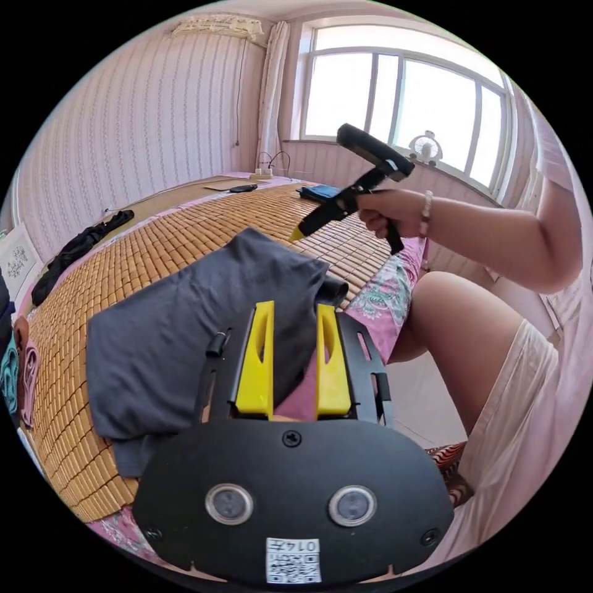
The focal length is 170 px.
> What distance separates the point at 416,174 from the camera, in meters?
0.971 m
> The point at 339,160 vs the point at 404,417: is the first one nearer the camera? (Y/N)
N
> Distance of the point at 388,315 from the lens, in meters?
0.289 m
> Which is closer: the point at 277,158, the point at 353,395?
the point at 353,395
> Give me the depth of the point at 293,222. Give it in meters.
0.516 m
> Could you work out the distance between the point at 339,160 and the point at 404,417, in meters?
1.988 m
